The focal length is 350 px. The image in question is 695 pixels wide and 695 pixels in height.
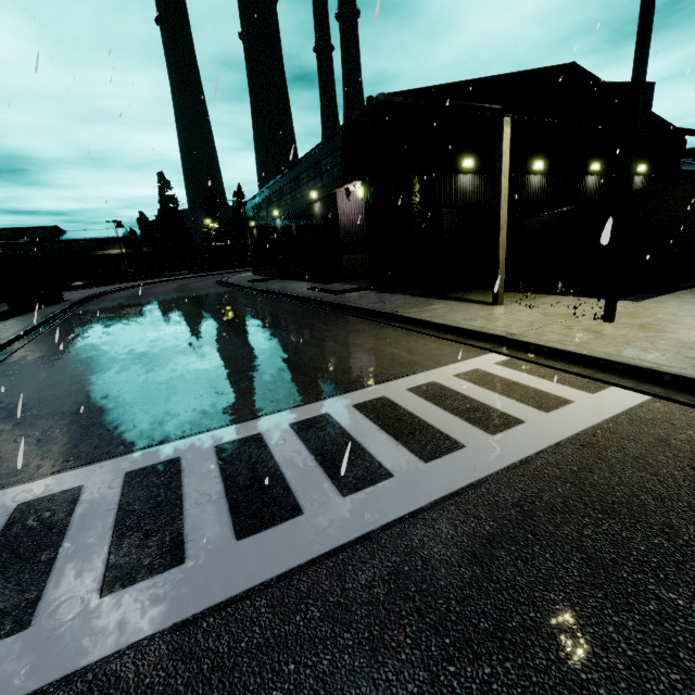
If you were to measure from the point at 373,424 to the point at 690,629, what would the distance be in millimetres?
3377

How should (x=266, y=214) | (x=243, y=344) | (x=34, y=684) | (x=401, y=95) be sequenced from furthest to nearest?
(x=266, y=214), (x=401, y=95), (x=243, y=344), (x=34, y=684)

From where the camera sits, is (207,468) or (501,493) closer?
(501,493)

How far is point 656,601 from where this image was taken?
91.6 inches

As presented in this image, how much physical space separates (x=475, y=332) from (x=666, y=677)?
6900 millimetres

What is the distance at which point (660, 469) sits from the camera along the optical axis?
3549 mm

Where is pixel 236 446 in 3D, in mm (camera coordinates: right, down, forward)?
(-1499, 1338, 4680)

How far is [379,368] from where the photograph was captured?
7.13m

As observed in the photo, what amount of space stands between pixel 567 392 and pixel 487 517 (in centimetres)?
322

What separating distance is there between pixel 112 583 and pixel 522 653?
3.05 meters

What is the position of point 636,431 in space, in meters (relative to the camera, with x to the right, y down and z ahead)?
(3.52, 1.02, 4.23)

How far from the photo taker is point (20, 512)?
3.77 meters

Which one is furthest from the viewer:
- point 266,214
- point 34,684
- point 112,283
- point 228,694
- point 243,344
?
point 112,283

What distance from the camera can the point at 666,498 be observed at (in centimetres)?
317

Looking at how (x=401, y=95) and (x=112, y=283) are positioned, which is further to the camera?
(x=112, y=283)

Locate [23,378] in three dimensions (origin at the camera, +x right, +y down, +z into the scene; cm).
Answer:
(-807, 77, 865)

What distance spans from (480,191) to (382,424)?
16.3m

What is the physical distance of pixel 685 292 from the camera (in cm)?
1054

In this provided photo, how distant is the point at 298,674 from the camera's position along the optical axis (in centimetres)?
210

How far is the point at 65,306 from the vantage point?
22.8 meters

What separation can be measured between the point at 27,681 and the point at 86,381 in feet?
23.4

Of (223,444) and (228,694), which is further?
(223,444)

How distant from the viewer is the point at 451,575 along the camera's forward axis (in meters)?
2.63
